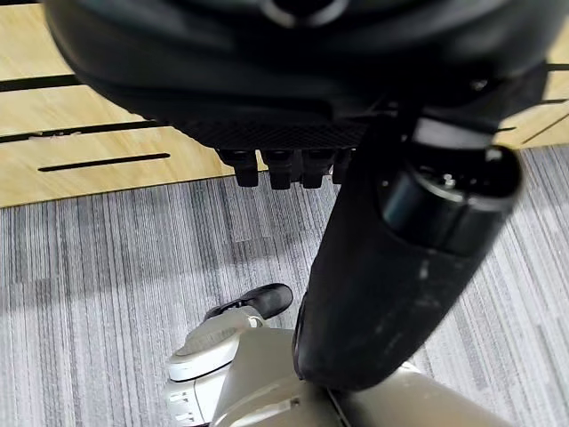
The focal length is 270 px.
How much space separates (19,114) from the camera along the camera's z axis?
30.7 centimetres

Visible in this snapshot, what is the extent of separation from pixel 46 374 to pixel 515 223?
122.4 centimetres

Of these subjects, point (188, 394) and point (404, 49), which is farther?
point (188, 394)

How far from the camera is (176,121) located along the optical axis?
0.200 ft

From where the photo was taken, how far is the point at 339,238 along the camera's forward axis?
6.6 centimetres

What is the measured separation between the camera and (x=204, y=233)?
636 millimetres

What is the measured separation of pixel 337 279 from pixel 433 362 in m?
0.722

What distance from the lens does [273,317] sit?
2.037 ft

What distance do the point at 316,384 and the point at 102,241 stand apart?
677mm

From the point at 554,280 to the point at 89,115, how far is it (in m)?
1.121

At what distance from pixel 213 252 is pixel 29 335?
411mm

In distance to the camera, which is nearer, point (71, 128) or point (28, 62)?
point (28, 62)

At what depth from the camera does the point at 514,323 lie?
0.709m

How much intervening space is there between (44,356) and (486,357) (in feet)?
3.306

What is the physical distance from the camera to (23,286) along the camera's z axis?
571 mm

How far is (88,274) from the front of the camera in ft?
1.945

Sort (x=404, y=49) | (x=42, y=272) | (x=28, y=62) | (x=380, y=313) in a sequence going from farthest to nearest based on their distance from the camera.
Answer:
(x=42, y=272) > (x=28, y=62) > (x=380, y=313) > (x=404, y=49)

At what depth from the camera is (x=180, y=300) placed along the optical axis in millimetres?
604

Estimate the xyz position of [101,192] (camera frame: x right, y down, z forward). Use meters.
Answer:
(-0.459, -0.079, 0.625)

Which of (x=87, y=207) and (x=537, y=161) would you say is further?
(x=537, y=161)

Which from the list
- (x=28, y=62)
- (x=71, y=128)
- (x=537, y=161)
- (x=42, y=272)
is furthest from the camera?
(x=537, y=161)

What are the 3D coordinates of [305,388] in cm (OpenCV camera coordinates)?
(0.3, 6.5, 11.0)

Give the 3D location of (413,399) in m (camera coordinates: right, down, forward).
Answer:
(0.041, 0.063, 0.098)
